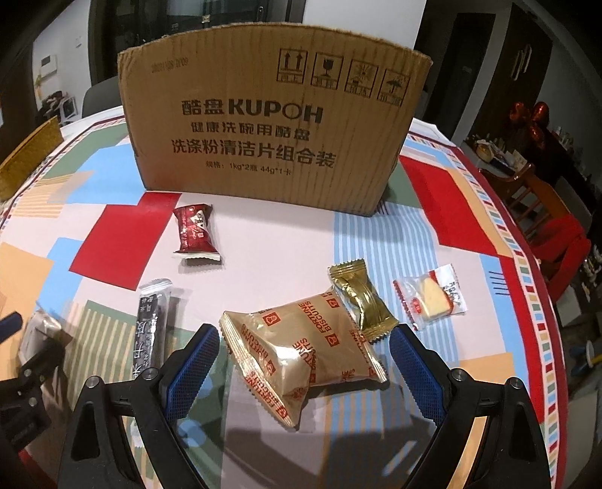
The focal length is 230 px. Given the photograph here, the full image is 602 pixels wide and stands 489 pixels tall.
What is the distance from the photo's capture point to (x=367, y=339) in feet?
0.44

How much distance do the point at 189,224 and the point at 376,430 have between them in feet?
0.61

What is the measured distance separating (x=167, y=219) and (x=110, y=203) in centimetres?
9.3

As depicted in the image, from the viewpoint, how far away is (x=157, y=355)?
0.342ft

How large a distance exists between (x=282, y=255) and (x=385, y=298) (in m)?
0.08

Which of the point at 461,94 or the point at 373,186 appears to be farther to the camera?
the point at 461,94

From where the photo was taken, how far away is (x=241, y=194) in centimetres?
19.5

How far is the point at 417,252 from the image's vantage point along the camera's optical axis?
190 mm

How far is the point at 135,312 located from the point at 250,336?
3.74 inches

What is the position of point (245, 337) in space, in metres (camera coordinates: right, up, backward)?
(-0.028, -0.038, -0.105)

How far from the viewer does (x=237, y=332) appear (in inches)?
4.23

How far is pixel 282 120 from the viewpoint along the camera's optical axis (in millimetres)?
136

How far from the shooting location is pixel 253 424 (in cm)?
10.2

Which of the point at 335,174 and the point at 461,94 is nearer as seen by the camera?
the point at 335,174

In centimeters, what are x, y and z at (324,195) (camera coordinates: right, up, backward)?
(1.6, 5.3, -18.9)

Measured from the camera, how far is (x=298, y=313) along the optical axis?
0.11 meters

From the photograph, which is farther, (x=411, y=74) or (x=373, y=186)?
(x=373, y=186)
